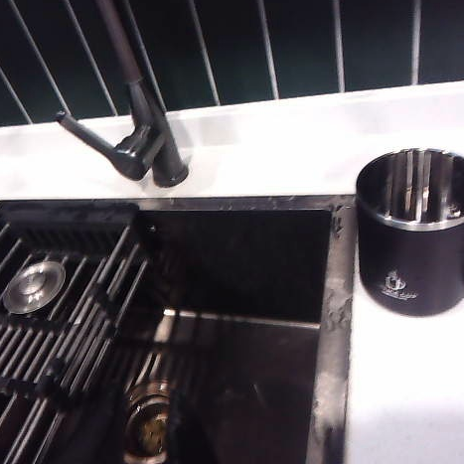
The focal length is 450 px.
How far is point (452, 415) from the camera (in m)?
0.308
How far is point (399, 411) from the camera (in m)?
0.320
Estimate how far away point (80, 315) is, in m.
0.500
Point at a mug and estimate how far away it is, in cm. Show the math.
Pixel: (422, 205)
Edge pixels: (429, 149), (429, 314)
Span in the image = 314 − 149 = 165 px
Physical span ≈ 12.8 cm
Distance = focal length × physical span / span in the image = 450 × 12.8 / 165 = 34.9 cm
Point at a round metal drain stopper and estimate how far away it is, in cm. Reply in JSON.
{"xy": [37, 284], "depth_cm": 59.3}
